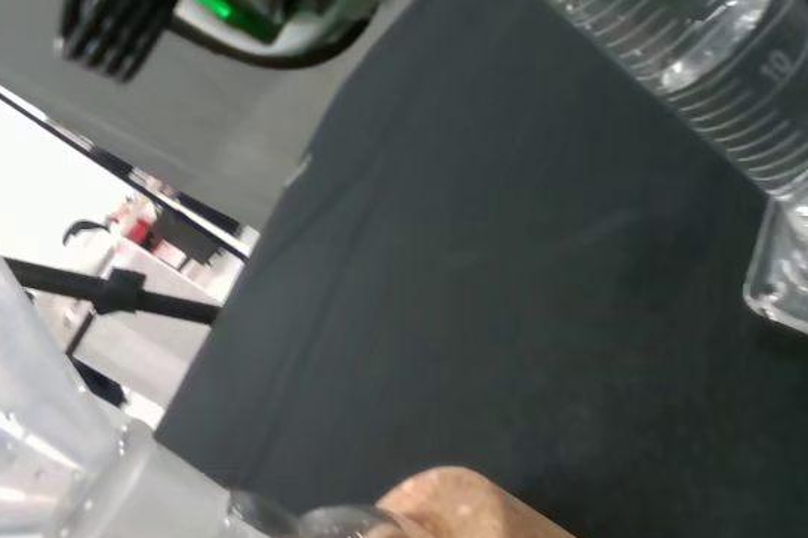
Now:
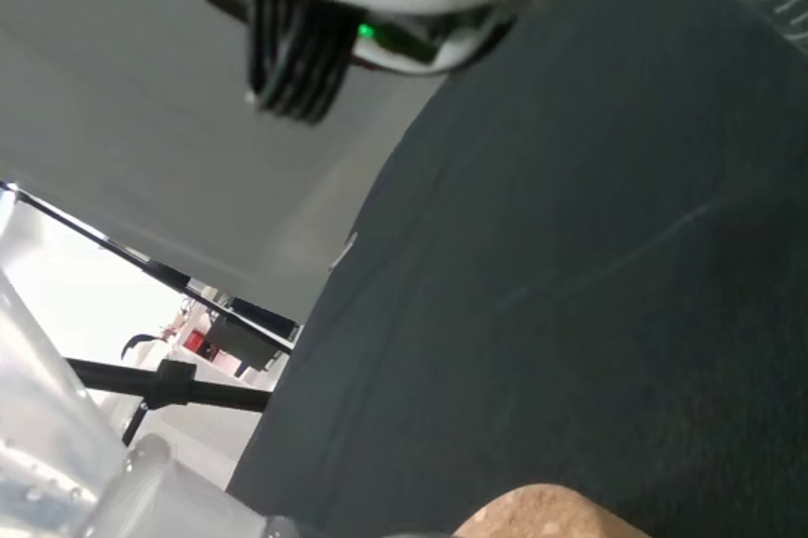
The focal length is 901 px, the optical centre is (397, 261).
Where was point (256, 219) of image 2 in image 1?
[208, 118]
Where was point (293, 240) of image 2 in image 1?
[244, 142]
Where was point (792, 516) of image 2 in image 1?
[660, 510]
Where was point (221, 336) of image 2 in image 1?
[165, 228]
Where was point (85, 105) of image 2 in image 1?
out of view
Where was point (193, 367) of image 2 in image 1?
[143, 277]
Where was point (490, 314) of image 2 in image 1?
[433, 273]
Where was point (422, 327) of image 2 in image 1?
[369, 272]
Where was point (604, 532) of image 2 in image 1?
[505, 521]
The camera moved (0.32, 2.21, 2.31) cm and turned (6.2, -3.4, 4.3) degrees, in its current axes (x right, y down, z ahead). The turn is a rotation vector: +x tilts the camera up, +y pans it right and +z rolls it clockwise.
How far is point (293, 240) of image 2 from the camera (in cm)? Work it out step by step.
Same point in image 1: (244, 142)
Lens distortion: small
Corrected for the turn = (244, 142) rotated by (-6.2, 3.4, -4.3) degrees = (295, 250)
Parallax in y = 250 - 240 = 10 px
Pixels from centre = 250 - 261 = -11 px
Depth = (focal length * move down - pixels from centre * move ahead) / parallax = (901 * 2.21 - (-11) * 2.31) / 10 = (1991.21 - (-25.41)) / 10 = 2016.62 / 10 = 201.7 cm
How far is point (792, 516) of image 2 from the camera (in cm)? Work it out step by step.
Same point in image 1: (660, 510)
Lens distortion: small
Corrected for the turn = (660, 510) rotated by (-6.2, 3.4, -4.3) degrees = (753, 601)
Parallax in y = 601 - 516 = 85 px
Pixels from centre = 601 - 261 = 340 px
Depth = (focal length * move down - pixels from centre * move ahead) / parallax = (901 * 2.21 - 340 * 2.31) / 85 = (1991.21 - 785.4) / 85 = 1205.81 / 85 = 14.2 cm
